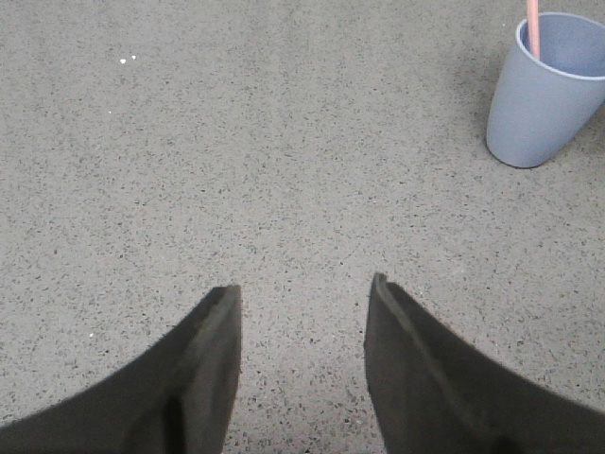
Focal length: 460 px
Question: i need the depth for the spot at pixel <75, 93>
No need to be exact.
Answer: Roughly 45 centimetres from the viewpoint.

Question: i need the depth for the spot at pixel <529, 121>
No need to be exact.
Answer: Roughly 35 centimetres from the viewpoint.

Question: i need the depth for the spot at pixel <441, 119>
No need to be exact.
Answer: Roughly 43 centimetres from the viewpoint.

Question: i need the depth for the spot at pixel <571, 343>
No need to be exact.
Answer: Roughly 31 centimetres from the viewpoint.

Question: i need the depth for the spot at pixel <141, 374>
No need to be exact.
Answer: Roughly 8 centimetres from the viewpoint.

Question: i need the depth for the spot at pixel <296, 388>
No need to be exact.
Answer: Roughly 29 centimetres from the viewpoint.

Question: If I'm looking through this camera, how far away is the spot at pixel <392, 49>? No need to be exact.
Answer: Around 49 centimetres.

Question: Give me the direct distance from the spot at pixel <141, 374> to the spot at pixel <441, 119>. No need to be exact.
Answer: Roughly 40 centimetres in a straight line.

